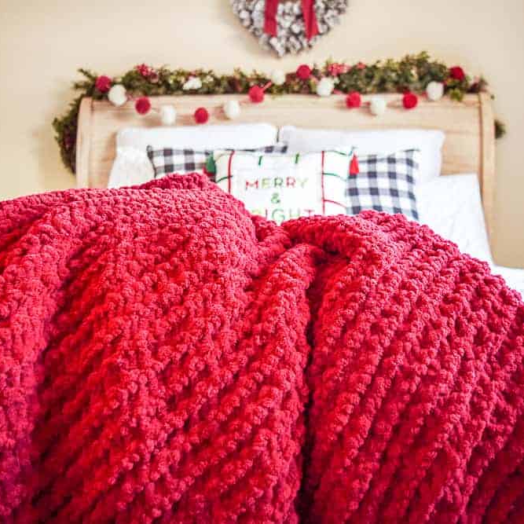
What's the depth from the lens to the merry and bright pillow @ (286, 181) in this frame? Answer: approximately 291.0 centimetres
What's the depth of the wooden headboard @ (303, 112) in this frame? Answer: approximately 379.3 centimetres
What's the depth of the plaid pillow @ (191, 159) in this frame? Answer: approximately 324.8 centimetres
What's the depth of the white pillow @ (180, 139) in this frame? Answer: approximately 356.6 centimetres
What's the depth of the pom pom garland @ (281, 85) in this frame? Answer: approximately 381.9 centimetres
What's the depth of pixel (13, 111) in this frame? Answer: approximately 407.3 centimetres
